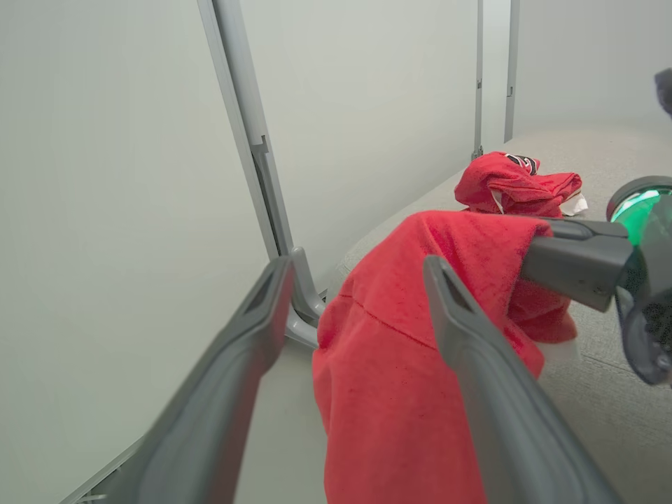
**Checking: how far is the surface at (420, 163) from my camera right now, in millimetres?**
~1139 millimetres.

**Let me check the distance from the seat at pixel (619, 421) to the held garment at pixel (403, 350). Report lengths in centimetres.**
~27.8 centimetres.

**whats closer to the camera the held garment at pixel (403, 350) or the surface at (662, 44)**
The held garment at pixel (403, 350).

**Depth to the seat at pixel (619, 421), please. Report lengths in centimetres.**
~27.8 centimetres.

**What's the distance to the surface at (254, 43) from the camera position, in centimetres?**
~62.4 centimetres.

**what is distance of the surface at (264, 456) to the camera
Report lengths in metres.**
~0.642 metres.

